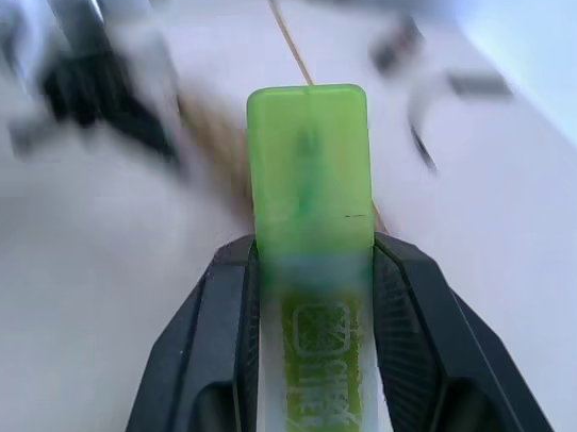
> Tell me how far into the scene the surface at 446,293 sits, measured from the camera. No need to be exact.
3 in
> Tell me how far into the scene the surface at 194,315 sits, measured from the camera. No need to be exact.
3 in
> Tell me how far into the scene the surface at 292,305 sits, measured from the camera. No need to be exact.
4 in
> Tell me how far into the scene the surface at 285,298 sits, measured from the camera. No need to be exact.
3 in
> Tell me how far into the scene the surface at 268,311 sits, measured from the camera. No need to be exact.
4 in
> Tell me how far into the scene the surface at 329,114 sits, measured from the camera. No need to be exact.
3 in
